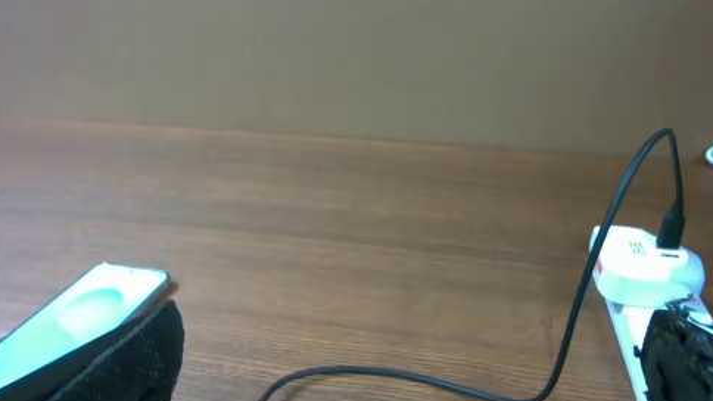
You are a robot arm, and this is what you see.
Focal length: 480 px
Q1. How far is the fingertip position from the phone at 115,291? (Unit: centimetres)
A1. 35.3 centimetres

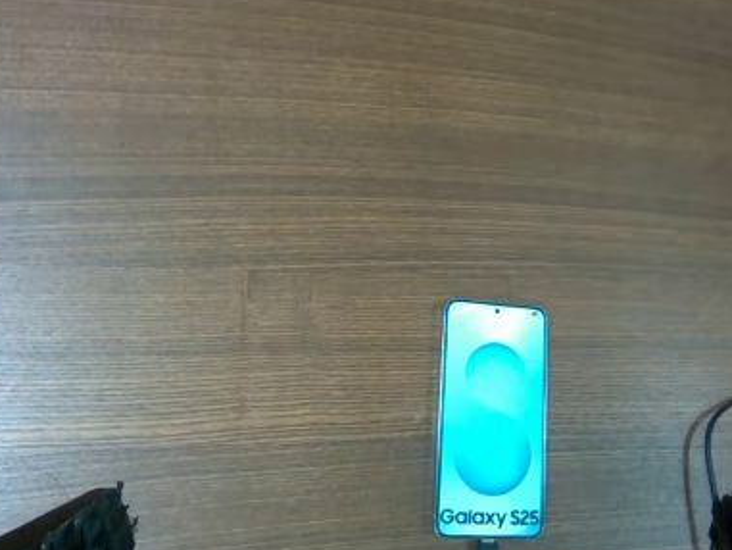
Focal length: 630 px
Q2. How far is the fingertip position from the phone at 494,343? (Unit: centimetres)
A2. 31.1 centimetres

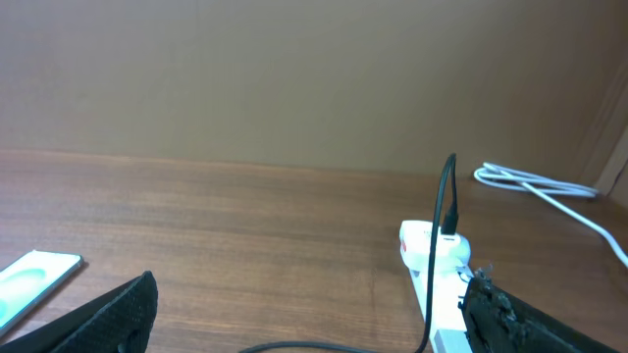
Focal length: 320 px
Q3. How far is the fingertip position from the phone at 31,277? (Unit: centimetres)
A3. 38.3 centimetres

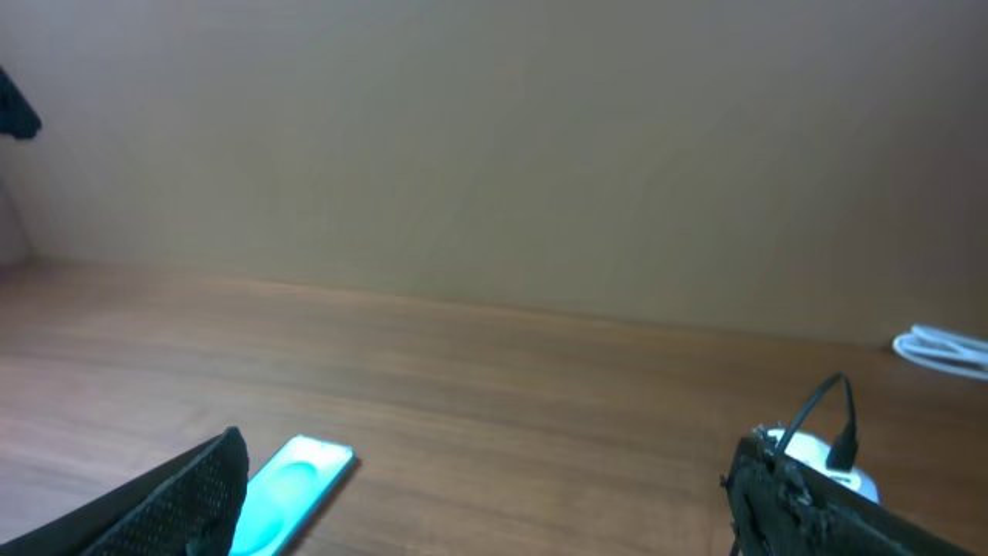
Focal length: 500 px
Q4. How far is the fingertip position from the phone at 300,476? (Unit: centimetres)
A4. 38.1 centimetres

